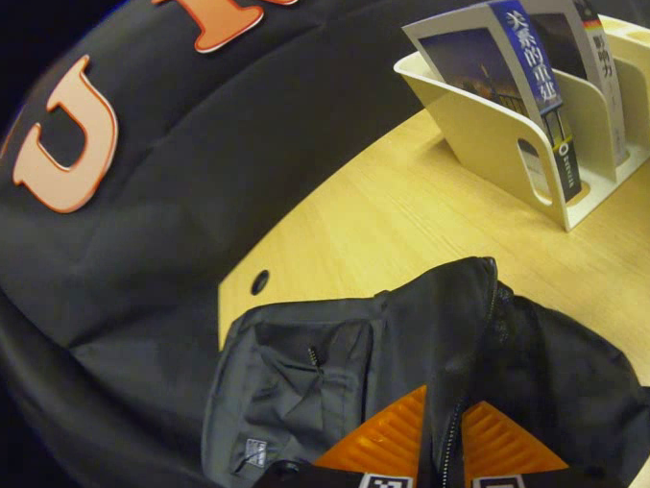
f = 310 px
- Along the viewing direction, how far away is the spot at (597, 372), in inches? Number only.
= 4.5
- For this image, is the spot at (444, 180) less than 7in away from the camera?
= No
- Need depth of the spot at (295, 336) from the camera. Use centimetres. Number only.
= 30.8
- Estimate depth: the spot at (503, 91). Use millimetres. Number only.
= 199
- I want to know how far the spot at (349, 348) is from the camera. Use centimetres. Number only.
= 26.0
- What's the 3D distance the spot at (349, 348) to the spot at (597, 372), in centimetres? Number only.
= 20.3
